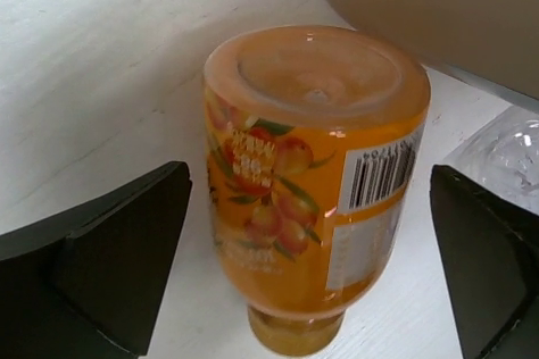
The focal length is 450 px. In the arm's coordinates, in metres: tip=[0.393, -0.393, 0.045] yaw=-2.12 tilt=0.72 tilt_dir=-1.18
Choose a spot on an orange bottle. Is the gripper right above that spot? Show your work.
Orange bottle: at (308, 175)
Spot straight below the gripper: (307, 172)
Gap right in the picture ≈ -0.017 m
Gap up in the picture ≈ 0.019 m
Picture right, in the arm's axes = (cos(yaw), sin(yaw)) = (cos(-2.12), sin(-2.12)) = (-0.522, -0.853)
Picture up, in the arm's axes = (-sin(yaw), cos(yaw)) = (0.853, -0.522)
Move = gap right × picture right + gap up × picture up = -0.017 × (-0.522, -0.853) + 0.019 × (0.853, -0.522) = (0.025, 0.005) m
New position = tip + move = (0.393, -0.393) + (0.025, 0.005) = (0.418, -0.388) m
Length of the move = √(0.025² + 0.005²) = 0.025 m
Lined up (within 0.02 m)? 0.025 ≥ 0.02, so no
